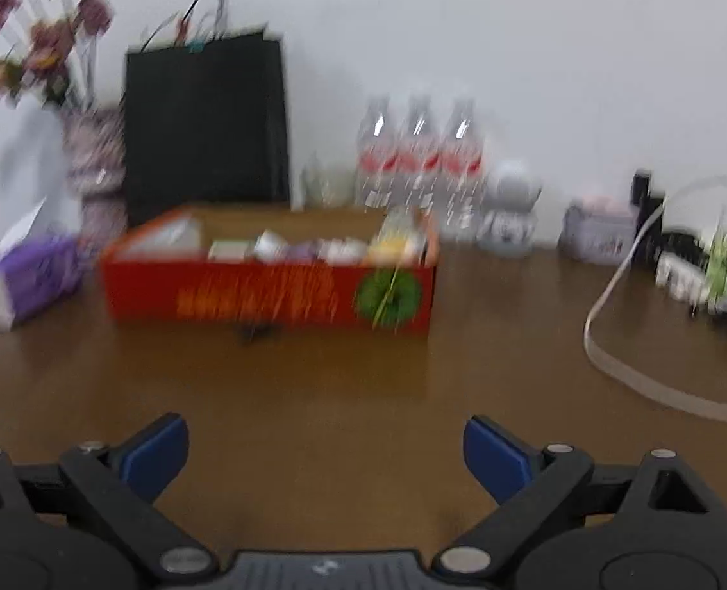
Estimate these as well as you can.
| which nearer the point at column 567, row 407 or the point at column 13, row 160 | the point at column 567, row 407 |
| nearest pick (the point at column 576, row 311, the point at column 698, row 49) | the point at column 576, row 311 |
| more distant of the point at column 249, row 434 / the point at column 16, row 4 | the point at column 16, row 4 |
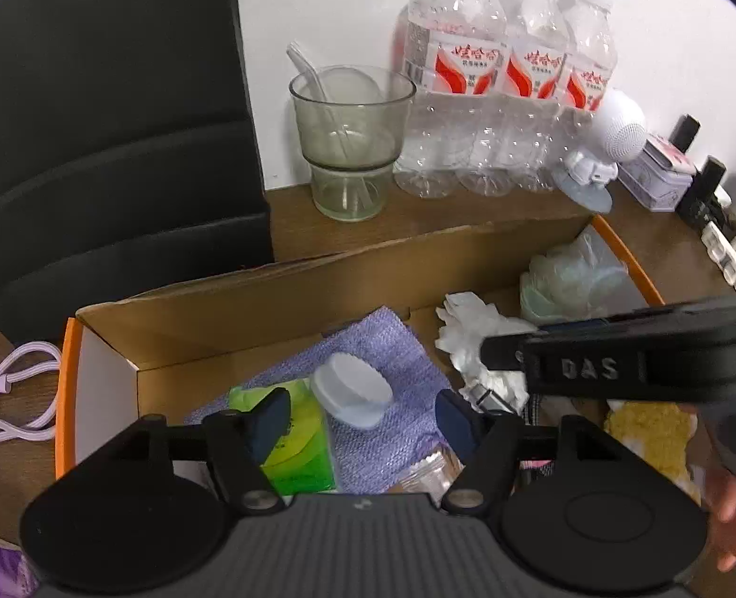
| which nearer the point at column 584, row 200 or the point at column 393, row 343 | the point at column 393, row 343 |
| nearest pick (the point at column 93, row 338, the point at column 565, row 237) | the point at column 93, row 338 |
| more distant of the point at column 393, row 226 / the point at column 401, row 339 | the point at column 393, row 226 |
